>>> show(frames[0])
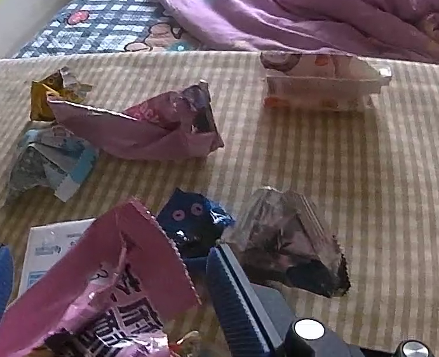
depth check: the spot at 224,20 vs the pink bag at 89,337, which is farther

spot at 224,20

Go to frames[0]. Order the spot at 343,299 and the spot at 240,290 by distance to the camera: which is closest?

spot at 240,290

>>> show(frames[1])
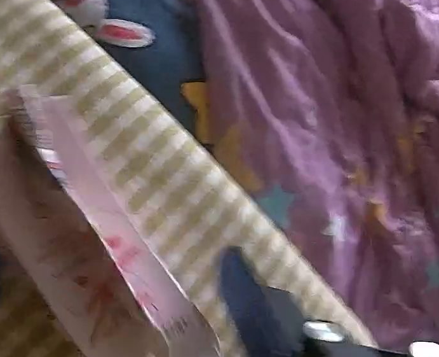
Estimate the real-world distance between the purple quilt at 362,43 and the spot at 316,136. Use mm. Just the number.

208

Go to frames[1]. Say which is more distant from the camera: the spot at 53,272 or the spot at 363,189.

spot at 363,189

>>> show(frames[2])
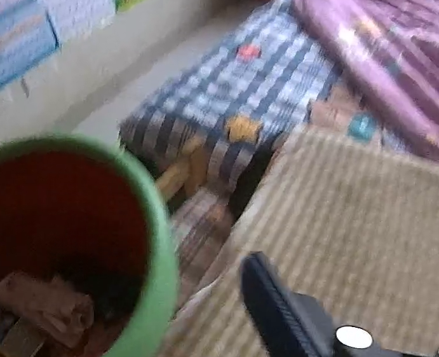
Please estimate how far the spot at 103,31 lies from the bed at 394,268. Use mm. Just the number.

1789

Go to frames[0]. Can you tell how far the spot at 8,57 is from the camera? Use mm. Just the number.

1883

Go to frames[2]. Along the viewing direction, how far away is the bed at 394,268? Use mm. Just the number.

259

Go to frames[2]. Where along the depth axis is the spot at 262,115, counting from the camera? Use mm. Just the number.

922

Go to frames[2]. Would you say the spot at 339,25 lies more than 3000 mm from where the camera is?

No.

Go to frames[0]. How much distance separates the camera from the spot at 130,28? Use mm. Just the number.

1078

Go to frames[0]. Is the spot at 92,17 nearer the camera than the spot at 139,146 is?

No.

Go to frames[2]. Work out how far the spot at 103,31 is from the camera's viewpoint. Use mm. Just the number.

1730

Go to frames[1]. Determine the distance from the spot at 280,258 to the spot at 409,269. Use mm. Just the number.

589

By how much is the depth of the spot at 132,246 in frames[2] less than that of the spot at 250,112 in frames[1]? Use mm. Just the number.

238

